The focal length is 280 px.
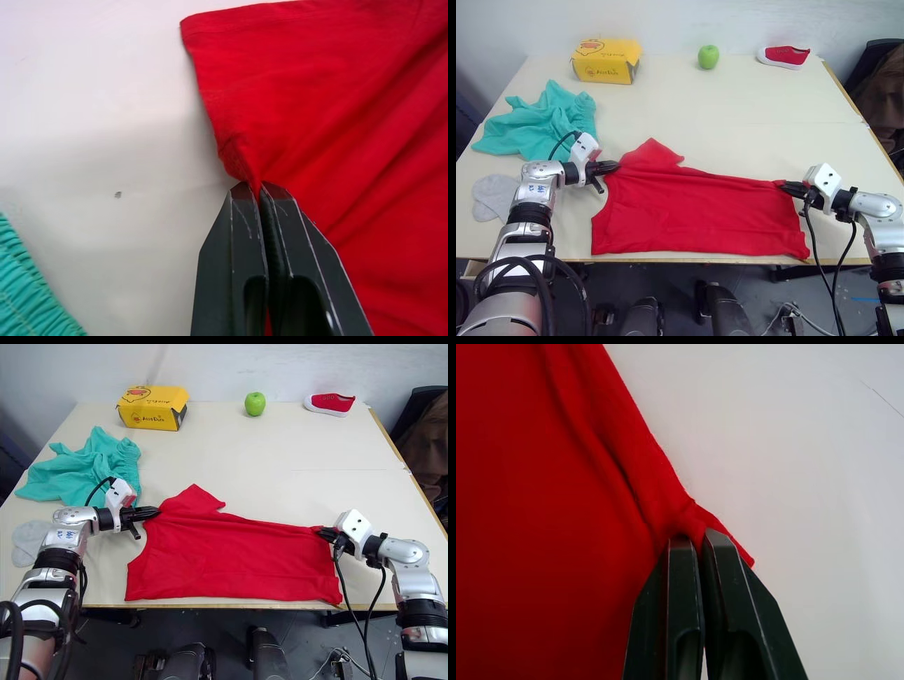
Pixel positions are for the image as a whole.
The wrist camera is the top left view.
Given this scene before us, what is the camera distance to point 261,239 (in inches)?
2.51

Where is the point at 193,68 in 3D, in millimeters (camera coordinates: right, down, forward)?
(-17, -55, 153)

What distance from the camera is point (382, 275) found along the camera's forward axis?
87 mm

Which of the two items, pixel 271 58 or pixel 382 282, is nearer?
pixel 382 282

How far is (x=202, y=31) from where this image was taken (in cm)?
15.9

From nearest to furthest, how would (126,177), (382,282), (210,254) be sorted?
(210,254)
(382,282)
(126,177)

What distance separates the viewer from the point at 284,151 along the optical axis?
105mm

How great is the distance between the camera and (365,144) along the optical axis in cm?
11.0

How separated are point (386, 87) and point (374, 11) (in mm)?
63

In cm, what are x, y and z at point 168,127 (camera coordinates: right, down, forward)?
(-2.6, -1.9, 13.1)

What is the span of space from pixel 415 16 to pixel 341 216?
132 millimetres

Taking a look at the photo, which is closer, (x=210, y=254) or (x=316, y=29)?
(x=210, y=254)

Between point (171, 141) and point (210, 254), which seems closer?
point (210, 254)

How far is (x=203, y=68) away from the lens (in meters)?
0.144

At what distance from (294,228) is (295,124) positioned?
5.9 cm

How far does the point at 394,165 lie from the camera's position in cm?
10.8

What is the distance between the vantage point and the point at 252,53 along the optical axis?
149mm

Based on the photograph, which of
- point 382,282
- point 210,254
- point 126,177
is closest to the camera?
point 210,254

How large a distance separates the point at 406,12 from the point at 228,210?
0.163 m

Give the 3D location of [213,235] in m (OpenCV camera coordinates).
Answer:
(-0.003, 0.017, 0.067)

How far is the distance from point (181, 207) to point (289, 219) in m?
0.054

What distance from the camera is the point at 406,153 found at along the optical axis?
110mm

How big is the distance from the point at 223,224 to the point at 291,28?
0.135 meters
